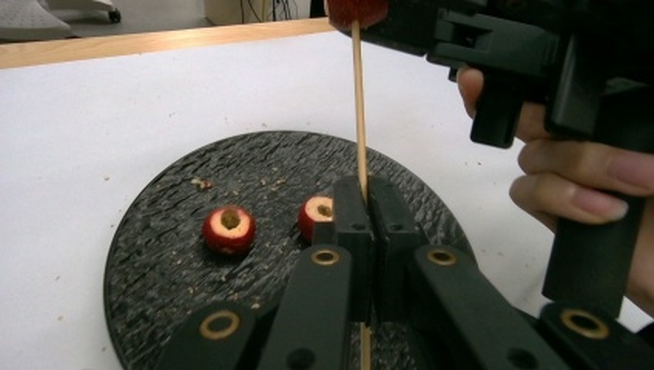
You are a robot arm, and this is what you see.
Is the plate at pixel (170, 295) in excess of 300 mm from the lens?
no
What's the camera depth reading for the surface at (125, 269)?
165 mm
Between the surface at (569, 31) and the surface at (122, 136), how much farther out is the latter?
160 mm
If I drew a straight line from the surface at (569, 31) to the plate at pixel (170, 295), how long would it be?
193 mm
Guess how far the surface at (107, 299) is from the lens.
151 mm
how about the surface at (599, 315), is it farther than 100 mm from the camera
no
